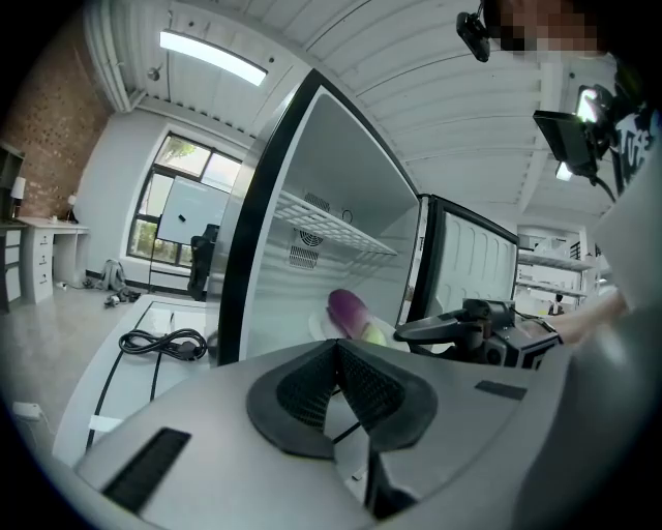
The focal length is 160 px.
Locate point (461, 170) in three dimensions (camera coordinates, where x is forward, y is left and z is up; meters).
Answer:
(1.821, -2.036, 1.480)

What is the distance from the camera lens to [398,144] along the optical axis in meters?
1.85

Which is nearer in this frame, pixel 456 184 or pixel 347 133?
pixel 347 133

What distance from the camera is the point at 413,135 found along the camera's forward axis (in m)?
1.59

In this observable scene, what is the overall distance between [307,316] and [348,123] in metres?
0.47

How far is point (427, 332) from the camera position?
6.28 inches

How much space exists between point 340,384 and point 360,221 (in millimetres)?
488

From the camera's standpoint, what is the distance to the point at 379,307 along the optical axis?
16.90 inches

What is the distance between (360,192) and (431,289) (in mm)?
316

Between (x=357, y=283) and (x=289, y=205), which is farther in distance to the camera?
(x=357, y=283)

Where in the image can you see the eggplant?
[350,308]

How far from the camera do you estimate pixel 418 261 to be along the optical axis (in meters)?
0.38

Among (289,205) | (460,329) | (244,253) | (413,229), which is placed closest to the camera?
(244,253)

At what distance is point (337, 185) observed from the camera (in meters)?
0.38

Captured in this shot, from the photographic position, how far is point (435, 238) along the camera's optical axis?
1.176 ft

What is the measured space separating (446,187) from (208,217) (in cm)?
437.2

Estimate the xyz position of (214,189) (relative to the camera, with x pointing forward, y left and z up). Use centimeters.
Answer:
(224.2, 210.4, 132.2)

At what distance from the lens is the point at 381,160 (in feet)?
0.89
